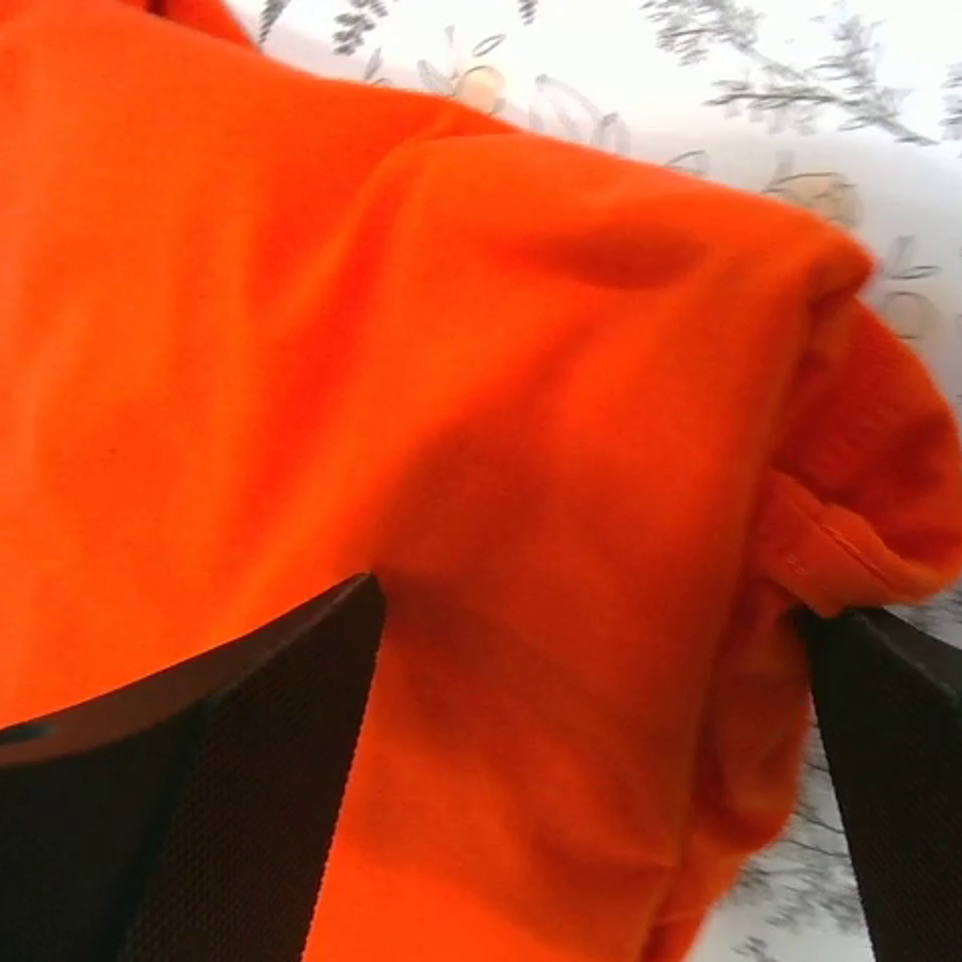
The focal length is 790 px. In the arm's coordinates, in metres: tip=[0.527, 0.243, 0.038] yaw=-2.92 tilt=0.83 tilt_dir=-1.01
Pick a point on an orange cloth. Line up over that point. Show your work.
Orange cloth: pixel (299, 331)
Spot straight below the gripper: (588, 591)
Error right in the picture ~ -0.055 m
Error up in the picture ~ 0.048 m
Picture right, in the arm's axes = (cos(yaw), sin(yaw)) = (cos(-2.92), sin(-2.92)) = (-0.976, -0.220)
Picture up, in the arm's axes = (-sin(yaw), cos(yaw)) = (0.220, -0.976)
Move = error right * picture right + error up * picture up = -0.055 * (-0.976, -0.220) + 0.048 * (0.220, -0.976) = (0.064, -0.035) m
New position = tip + move = (0.527, 0.243) + (0.064, -0.035) = (0.591, 0.208) m
Length of the move = sqrt(0.064**2 + (-0.035)**2) = 0.073 m
Lined up to begin with (within 0.02 m)? 0.073 >= 0.02, so no
